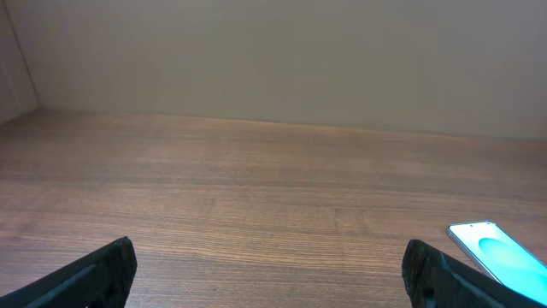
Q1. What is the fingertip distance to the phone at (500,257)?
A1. 34.6 cm

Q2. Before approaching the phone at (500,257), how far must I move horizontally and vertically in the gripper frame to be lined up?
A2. right by 25.7 cm, down by 16.9 cm

